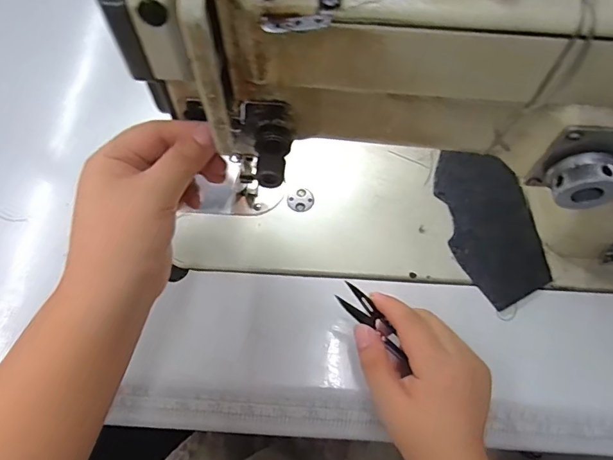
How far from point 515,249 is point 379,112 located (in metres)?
0.204

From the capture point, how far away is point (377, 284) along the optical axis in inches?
14.98

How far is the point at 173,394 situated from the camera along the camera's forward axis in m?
0.359

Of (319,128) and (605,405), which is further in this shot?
(605,405)

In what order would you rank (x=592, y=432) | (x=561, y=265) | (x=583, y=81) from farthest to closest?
(x=561, y=265), (x=592, y=432), (x=583, y=81)

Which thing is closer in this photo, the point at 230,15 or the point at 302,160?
the point at 230,15

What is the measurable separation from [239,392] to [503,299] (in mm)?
227

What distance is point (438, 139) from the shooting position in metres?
0.294

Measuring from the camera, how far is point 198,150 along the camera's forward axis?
264 millimetres

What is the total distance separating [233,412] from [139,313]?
0.140 m

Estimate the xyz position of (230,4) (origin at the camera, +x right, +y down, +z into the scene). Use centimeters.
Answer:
(-3.5, -10.6, 21.3)

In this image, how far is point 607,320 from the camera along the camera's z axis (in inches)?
14.48

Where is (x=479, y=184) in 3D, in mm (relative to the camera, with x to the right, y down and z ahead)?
(161, -42, 424)

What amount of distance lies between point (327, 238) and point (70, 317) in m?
0.225

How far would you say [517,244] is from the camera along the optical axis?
1.302 ft

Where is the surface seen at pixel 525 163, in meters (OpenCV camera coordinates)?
(0.141, -0.043, 0.293)

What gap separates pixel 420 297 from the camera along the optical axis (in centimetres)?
37.5

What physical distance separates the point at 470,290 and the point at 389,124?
17.4cm

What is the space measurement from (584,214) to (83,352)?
36.3 centimetres

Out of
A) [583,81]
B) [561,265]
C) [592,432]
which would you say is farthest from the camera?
[561,265]

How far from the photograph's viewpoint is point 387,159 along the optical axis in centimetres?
43.9

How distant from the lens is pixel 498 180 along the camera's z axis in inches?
16.86

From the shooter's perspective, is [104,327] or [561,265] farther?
[561,265]
